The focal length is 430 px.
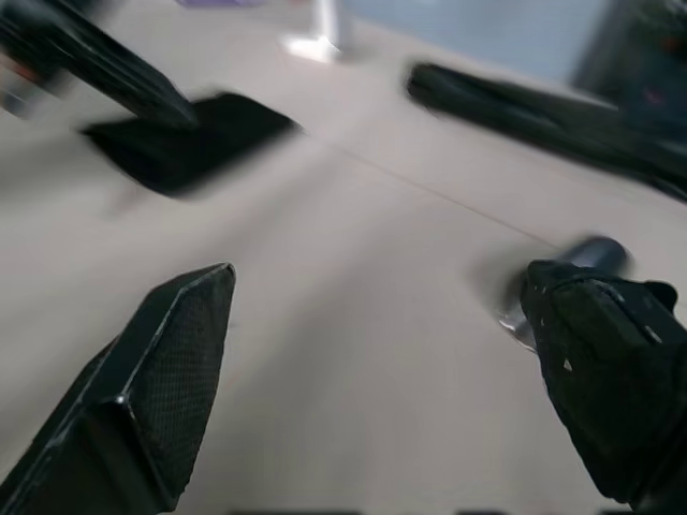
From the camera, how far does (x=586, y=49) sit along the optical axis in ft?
2.837

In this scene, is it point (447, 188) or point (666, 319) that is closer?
point (666, 319)

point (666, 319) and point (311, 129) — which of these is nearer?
point (666, 319)

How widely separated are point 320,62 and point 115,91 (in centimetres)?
34.7

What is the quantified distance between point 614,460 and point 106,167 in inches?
12.98

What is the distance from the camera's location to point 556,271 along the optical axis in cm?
8.9

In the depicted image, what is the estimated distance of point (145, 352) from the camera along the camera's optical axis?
0.061m

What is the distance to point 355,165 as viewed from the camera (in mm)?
366

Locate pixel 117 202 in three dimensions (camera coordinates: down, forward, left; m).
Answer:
(-0.036, 0.278, 0.147)

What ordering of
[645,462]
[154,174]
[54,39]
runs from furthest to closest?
[154,174]
[54,39]
[645,462]

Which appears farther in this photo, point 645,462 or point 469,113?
point 469,113

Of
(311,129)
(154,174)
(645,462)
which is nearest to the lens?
(645,462)

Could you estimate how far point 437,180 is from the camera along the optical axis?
0.370 m

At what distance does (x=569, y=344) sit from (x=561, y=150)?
422 mm

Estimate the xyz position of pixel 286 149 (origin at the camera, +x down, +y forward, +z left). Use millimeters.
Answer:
(-92, 364, 46)

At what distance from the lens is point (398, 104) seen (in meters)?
0.480

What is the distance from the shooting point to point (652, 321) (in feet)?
0.216

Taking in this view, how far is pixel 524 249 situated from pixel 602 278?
25.4 cm

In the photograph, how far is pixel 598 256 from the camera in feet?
0.853

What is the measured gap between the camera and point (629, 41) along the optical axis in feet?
2.850

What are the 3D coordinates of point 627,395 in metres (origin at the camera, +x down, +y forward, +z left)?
(0.022, 0.065, -0.044)

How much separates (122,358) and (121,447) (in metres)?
0.012

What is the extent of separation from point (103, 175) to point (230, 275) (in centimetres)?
24.8
